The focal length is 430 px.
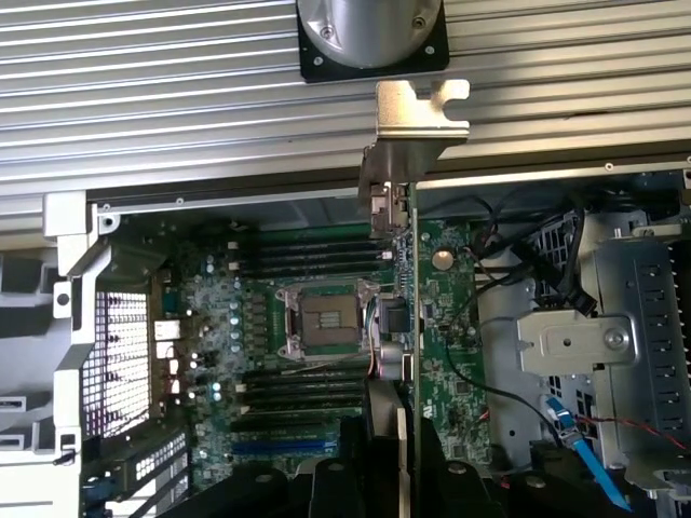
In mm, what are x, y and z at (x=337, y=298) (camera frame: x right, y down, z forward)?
(-7, 33, 413)

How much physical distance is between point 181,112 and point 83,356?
29.6 cm

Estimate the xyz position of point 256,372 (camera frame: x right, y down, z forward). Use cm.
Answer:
(-8.4, 10.4, 40.7)

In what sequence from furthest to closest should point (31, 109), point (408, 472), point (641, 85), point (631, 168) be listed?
1. point (31, 109)
2. point (641, 85)
3. point (631, 168)
4. point (408, 472)

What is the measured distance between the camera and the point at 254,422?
15.97 inches

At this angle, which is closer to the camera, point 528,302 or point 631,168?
point 631,168

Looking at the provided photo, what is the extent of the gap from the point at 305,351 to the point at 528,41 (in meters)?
0.401

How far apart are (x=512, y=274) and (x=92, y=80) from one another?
49.4cm

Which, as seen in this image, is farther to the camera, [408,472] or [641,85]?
[641,85]

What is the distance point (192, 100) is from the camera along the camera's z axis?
467mm

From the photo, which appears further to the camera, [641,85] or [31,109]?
[31,109]

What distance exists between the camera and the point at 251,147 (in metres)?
0.457

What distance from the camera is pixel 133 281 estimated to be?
0.360 m

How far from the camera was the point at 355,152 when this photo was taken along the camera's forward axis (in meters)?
0.450

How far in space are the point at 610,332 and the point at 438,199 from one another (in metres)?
0.164

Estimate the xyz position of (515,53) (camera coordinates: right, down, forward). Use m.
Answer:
(0.183, -0.225, 0.450)

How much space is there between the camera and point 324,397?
403mm

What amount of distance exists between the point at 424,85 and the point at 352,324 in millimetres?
264

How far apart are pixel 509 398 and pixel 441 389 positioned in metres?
0.068

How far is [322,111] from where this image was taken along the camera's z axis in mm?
457

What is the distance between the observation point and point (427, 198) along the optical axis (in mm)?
312

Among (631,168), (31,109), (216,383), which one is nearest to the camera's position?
(631,168)

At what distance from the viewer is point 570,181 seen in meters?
0.276
